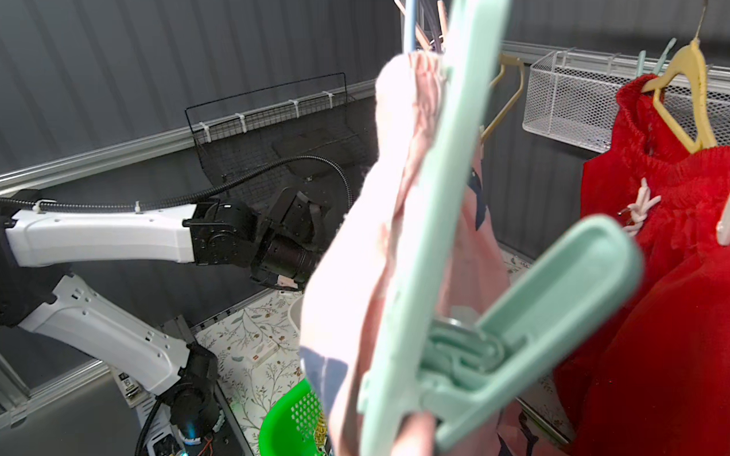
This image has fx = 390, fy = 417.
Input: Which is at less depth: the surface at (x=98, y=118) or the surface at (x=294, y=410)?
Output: The surface at (x=294, y=410).
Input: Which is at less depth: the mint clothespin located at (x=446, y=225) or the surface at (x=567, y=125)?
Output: The mint clothespin located at (x=446, y=225).
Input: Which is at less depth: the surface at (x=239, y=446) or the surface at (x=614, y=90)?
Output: The surface at (x=614, y=90).
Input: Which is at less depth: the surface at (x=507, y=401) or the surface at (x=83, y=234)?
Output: The surface at (x=507, y=401).
